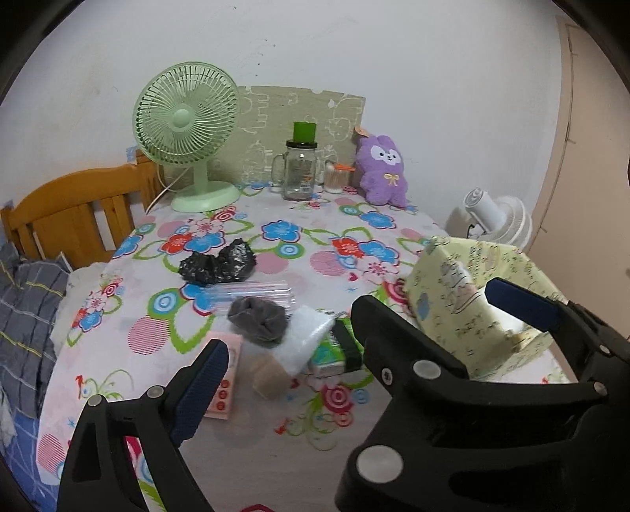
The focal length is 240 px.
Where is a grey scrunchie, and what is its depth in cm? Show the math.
Position in the image: (258, 321)
Edge pixels: (229, 307), (286, 333)
Apparent size = √((286 − 229)² + (333 − 307)²) = 63 px
Real size ≈ 5.8 cm
Depth = focal length × real size / apparent size = 240 × 5.8 / 63 = 22.1 cm
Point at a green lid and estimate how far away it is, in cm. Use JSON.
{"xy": [304, 132], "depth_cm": 47.1}
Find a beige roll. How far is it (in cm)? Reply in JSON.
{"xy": [270, 376], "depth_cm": 19.2}
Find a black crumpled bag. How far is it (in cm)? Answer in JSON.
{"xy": [217, 264], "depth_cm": 29.5}
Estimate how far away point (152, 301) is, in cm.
26.1
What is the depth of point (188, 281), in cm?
29.9
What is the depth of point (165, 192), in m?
0.569
